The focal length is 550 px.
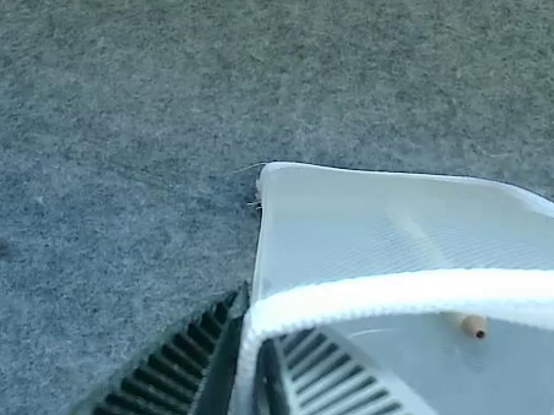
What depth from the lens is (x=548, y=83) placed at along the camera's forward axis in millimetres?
329

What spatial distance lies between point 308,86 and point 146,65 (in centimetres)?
9.9

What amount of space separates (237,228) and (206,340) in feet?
0.59

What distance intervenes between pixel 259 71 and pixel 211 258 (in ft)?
0.40

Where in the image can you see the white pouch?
(401, 231)

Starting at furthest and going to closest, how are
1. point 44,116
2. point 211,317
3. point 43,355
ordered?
point 44,116 > point 43,355 > point 211,317

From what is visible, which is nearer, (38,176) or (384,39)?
(38,176)

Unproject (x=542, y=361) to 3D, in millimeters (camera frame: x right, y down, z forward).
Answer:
(121, 70, 254)

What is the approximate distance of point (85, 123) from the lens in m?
0.32

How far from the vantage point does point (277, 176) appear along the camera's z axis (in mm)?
296

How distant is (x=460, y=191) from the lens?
0.29m

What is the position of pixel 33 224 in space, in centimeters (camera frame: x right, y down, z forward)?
(-13.0, 0.9, 29.3)

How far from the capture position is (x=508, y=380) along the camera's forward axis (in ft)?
0.83

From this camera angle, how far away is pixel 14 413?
254 mm

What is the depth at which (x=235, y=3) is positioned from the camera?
0.36 metres

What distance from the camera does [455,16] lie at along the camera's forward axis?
1.150 ft

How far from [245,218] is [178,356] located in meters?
0.19

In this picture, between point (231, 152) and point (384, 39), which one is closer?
point (231, 152)
